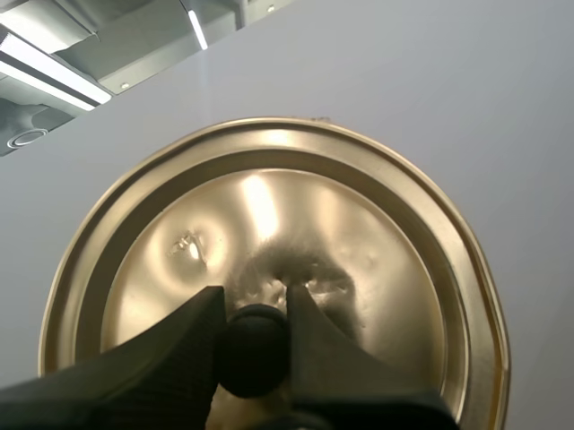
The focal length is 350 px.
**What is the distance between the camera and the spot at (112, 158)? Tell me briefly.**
Close to 36.3 cm.

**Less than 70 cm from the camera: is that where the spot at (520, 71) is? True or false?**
true

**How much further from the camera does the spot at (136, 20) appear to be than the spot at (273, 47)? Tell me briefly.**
Around 231.7 cm, I think.

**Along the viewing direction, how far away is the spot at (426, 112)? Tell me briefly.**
Its depth is about 38.3 cm.

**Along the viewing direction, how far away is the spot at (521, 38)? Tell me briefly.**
About 38.4 cm from the camera.

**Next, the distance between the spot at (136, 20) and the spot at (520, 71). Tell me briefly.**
My estimate is 304.5 cm.

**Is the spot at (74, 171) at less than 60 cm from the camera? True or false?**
true

